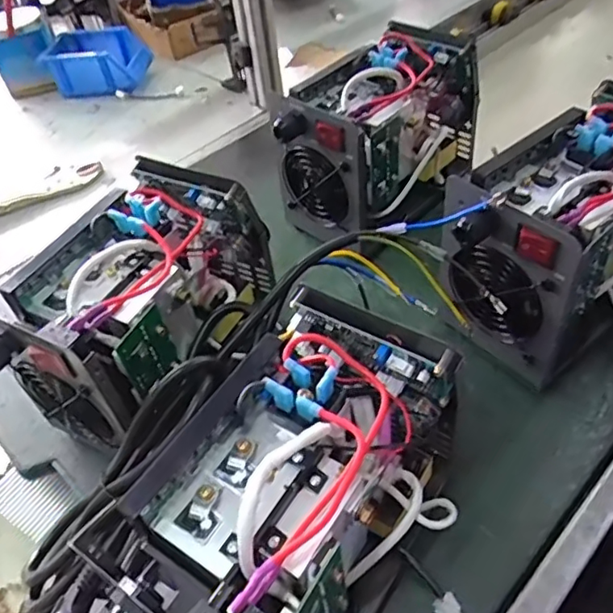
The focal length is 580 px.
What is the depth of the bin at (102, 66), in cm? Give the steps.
Edges: (40, 62), (150, 51)
Real size ~ 18.7 cm
Size in the image = sqrt((150 - 40)**2 + (62 - 51)**2) = 111 px
Distance = focal length * real size / size in the image = 580 * 18.7 / 111 = 97.7 cm
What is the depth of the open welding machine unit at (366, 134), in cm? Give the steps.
Edges: (388, 23), (387, 223)
Real size ~ 21.2 cm
Size in the image = sqrt((388 - 387)**2 + (223 - 23)**2) = 200 px
Distance = focal length * real size / size in the image = 580 * 21.2 / 200 = 61.5 cm
